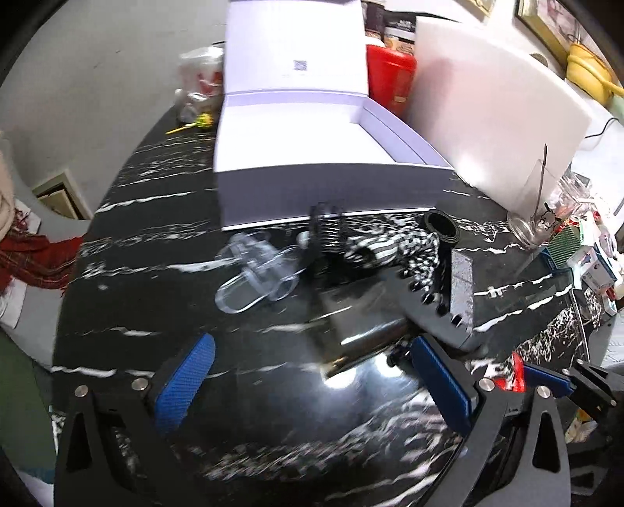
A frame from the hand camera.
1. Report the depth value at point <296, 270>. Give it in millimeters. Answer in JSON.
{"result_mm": 179}
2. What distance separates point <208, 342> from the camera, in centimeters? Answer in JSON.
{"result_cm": 10.2}
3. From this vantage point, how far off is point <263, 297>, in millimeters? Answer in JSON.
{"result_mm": 156}
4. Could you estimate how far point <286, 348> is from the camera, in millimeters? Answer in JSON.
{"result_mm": 146}
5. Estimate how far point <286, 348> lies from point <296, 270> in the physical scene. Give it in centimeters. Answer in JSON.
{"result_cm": 6.0}
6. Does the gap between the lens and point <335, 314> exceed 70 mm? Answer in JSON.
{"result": true}
